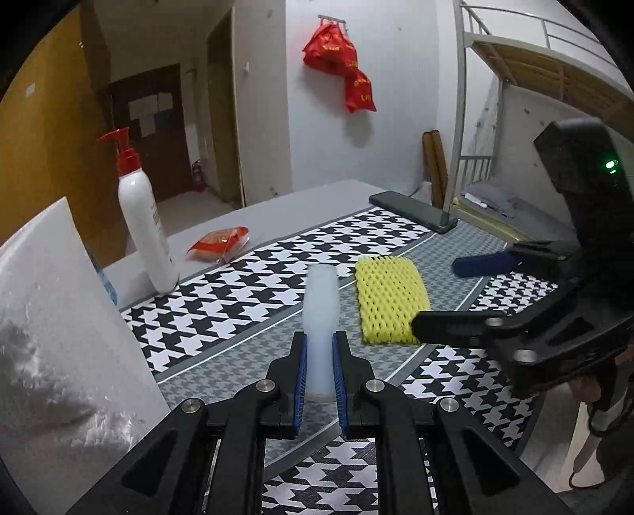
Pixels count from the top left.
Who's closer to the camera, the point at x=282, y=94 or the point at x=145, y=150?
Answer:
the point at x=282, y=94
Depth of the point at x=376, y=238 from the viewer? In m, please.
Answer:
0.340 metres
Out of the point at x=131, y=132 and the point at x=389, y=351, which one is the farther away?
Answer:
the point at x=131, y=132
